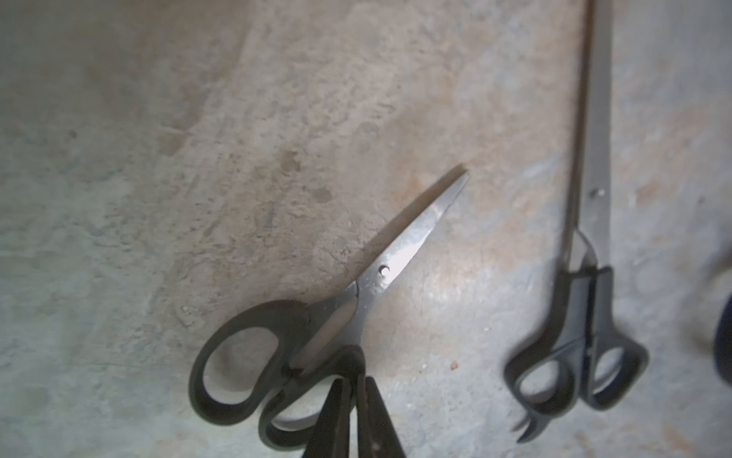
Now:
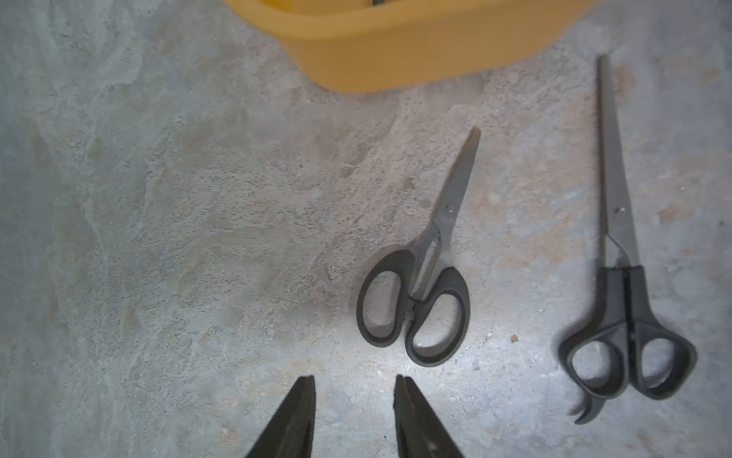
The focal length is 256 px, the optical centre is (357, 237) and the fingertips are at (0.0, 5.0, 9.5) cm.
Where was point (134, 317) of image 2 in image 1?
out of view
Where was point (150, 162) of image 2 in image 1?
out of view
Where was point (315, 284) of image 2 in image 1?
[162, 337]
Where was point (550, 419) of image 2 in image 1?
[491, 439]
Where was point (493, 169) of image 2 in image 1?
[427, 132]
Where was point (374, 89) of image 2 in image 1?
out of view
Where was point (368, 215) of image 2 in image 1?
[229, 221]
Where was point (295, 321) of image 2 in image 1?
[142, 390]
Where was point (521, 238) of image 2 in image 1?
[465, 239]
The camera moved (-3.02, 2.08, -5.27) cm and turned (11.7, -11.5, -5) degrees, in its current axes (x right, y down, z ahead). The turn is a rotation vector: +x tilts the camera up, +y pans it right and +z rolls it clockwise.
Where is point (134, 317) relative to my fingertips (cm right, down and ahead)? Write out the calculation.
In image 1: out of view, so can't triangulate
Depth by eye ≈ 17.0 cm
Right of the camera ≈ -14.8 cm
Down from the camera ≈ 4.9 cm
Offset = (right, down, depth) − fingertips = (-14.8, 4.9, 17.0) − (0.0, 5.0, 9.5) = (-14.8, -0.1, 7.5) cm
Is that point where the fingertips would close? no
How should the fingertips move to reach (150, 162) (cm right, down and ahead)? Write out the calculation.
In image 1: out of view, so can't triangulate
Depth by eye ≈ 15.9 cm
Right of the camera ≈ -12.9 cm
Down from the camera ≈ -4.4 cm
Offset = (right, down, depth) − fingertips = (-12.9, -4.4, 15.9) − (0.0, 5.0, 9.5) = (-12.9, -9.4, 6.4) cm
Is that point where the fingertips would close? no
